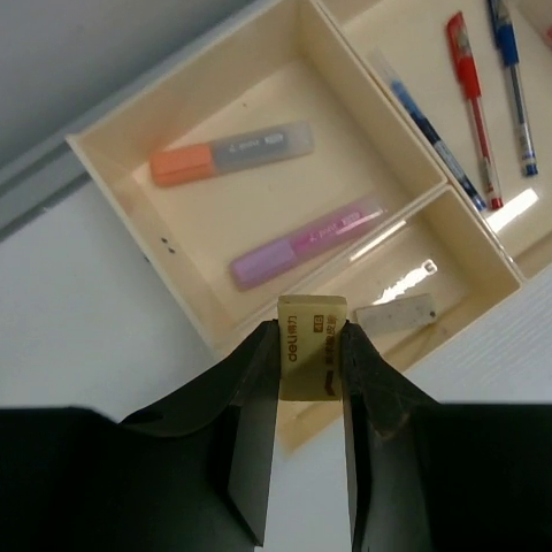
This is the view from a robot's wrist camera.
**Question:** When the purple marker seen at (307, 240) is pulled away from the grey eraser, which side of the purple marker seen at (307, 240) goes last, right or left?
Options: left | right
**Answer:** right

**Question:** Assuming the orange marker seen at (227, 153) and the tan eraser block seen at (314, 362) were identical in real size, which would cover more pixels, the orange marker seen at (227, 153) or the tan eraser block seen at (314, 362)?
Options: the orange marker | the tan eraser block
**Answer:** the tan eraser block

**Question:** For the tan eraser block seen at (314, 362) and the purple marker seen at (307, 240) to be equally far from the camera by moving only the purple marker seen at (307, 240), should the purple marker seen at (307, 240) go away from the camera or toward the camera?
Options: away from the camera | toward the camera
**Answer:** toward the camera

**Question:** Taking the top-left corner as the origin, which would have the maximum y pixel coordinate, the grey eraser or the orange marker seen at (227, 153)?
Options: the orange marker | the grey eraser
**Answer:** the grey eraser

**Question:** For someone standing behind the camera and facing the same way, is the orange marker seen at (227, 153) to their left or right of the grey eraser?
Options: left | right
**Answer:** left

**Question:** If someone viewed this photo upside down, would the grey eraser look higher than the orange marker seen at (227, 153) to them?
Options: no | yes
**Answer:** yes

